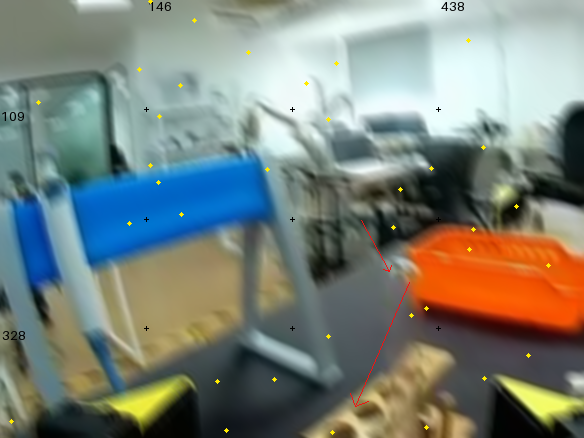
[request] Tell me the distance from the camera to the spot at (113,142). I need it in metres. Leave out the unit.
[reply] 5.58
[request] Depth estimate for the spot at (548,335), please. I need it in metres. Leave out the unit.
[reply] 0.46
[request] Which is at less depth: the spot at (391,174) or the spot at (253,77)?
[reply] spot at (391,174)
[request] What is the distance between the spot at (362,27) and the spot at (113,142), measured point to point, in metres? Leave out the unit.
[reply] 3.97
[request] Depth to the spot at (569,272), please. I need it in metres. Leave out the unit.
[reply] 0.55
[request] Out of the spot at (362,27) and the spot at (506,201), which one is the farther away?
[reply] spot at (362,27)
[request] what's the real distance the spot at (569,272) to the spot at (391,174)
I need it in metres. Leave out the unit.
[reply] 1.80
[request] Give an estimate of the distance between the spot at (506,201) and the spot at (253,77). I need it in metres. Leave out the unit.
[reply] 5.45
